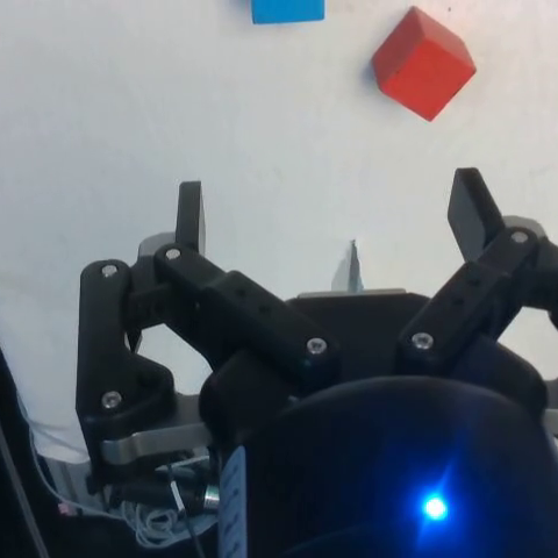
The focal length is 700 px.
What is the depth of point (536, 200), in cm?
63.9
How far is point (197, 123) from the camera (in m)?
0.589
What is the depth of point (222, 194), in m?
0.638
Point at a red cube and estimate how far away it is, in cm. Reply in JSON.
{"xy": [422, 64], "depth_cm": 49.7}
